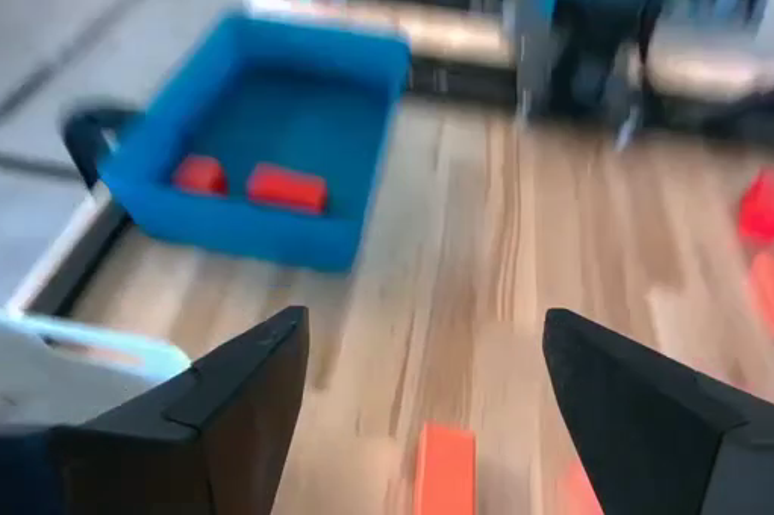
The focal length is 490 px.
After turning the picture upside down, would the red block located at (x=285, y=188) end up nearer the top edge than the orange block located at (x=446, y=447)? No
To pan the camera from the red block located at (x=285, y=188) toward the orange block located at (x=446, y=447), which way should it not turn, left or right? Left
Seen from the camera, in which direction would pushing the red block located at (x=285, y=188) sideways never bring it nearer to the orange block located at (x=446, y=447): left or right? Left
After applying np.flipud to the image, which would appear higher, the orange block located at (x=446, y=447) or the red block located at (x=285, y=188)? The orange block
